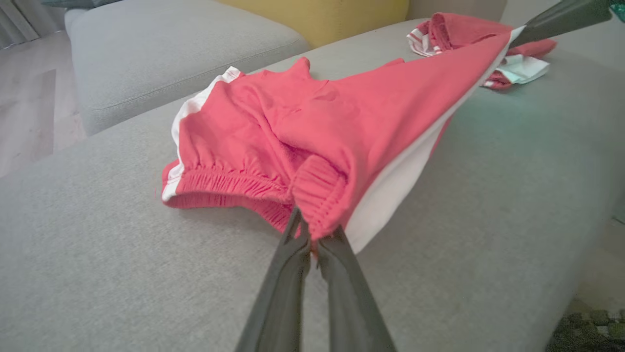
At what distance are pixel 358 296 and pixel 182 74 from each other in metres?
0.59

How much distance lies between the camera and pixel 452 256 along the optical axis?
0.18m

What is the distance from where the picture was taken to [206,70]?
20.28 inches

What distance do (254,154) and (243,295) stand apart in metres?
0.10

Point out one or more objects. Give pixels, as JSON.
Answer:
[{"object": "elastic waistband", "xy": [317, 195]}]

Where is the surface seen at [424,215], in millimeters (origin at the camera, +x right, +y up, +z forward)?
(95, -25, 201)

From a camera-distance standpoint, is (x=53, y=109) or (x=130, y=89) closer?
(x=130, y=89)

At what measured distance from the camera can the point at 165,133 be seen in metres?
0.29

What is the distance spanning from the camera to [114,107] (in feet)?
1.48

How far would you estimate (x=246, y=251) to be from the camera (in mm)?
183

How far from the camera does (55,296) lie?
0.17 meters

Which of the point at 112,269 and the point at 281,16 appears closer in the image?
the point at 112,269

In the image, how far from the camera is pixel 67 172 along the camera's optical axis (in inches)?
10.26

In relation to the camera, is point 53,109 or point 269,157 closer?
point 269,157

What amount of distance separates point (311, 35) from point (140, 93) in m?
0.47

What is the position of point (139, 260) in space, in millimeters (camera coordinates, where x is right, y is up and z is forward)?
(-133, -57, 181)

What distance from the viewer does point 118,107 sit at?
45.1 centimetres

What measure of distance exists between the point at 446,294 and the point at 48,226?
0.35 meters
